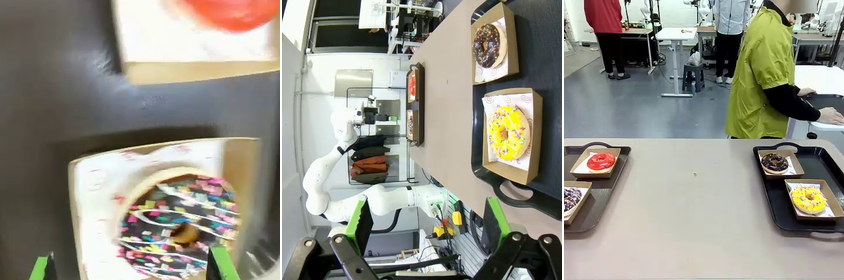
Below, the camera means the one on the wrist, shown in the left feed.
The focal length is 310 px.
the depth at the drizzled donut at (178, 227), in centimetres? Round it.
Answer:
~22 centimetres
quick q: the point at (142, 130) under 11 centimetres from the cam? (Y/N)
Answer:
N
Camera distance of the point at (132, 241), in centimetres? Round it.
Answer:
~22 centimetres
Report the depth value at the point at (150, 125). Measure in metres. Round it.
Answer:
~0.23 metres
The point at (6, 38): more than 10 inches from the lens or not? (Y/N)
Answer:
N
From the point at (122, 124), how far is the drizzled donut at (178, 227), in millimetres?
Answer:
~86 millimetres
